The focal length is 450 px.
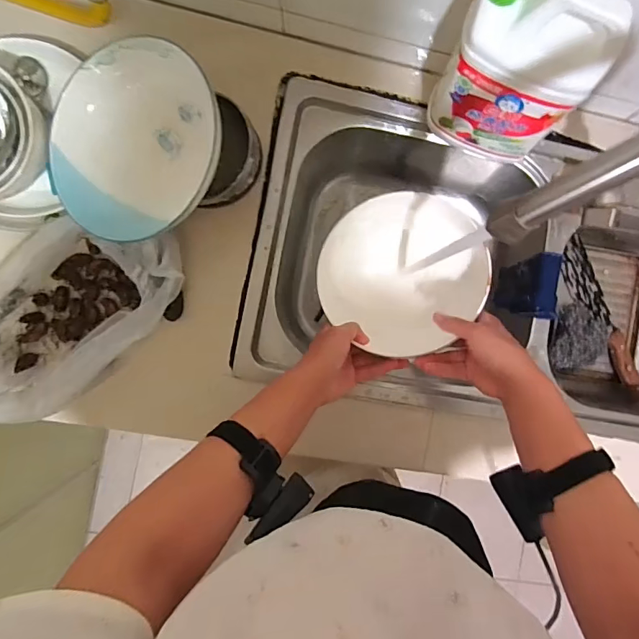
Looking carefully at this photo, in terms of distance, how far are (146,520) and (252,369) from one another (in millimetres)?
252

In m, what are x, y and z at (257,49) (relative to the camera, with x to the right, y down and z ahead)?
(-0.075, -0.348, 0.584)

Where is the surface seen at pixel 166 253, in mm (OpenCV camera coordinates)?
(-168, -75, 533)

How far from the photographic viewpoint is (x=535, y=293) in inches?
24.01

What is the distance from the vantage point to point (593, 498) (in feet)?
1.122

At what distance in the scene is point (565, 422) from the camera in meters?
0.390

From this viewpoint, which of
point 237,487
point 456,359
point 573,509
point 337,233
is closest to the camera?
point 573,509

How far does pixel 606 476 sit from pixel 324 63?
0.582 m

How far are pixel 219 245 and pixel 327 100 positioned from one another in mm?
245

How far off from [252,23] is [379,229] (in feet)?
0.993

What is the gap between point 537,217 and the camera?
0.291 meters

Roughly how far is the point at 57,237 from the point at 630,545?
64.3 cm

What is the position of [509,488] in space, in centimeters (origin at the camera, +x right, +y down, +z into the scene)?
(19.4, 17.2, 43.4)

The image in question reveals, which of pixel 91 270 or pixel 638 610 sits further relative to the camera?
pixel 91 270

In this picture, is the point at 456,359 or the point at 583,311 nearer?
the point at 456,359

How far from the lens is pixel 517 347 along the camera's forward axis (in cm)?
44.1

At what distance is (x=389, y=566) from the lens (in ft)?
1.061

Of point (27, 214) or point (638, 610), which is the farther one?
point (27, 214)

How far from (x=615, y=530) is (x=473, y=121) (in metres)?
0.433

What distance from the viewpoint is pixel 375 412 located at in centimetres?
59.6

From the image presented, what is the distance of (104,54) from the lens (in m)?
0.500

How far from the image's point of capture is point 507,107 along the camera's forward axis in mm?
452

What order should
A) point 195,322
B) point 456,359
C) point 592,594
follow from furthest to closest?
point 195,322 → point 456,359 → point 592,594
